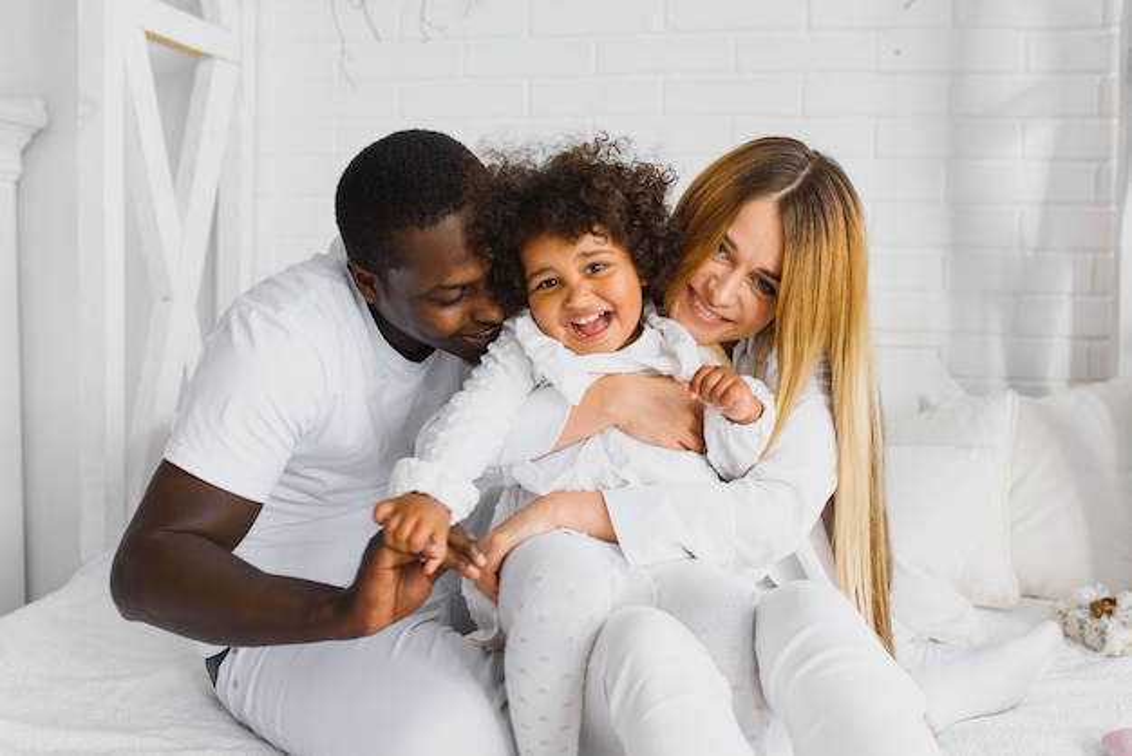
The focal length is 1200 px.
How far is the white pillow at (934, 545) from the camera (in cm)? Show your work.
Opposite edges: (942, 446), (932, 640)
Physical size ≈ 34.5 cm
Apparent size = √((942 − 932)² + (640 − 446)²) = 194 px
Distance = focal length × physical size ÷ apparent size = 1200 × 34.5 ÷ 194 = 213.4 cm
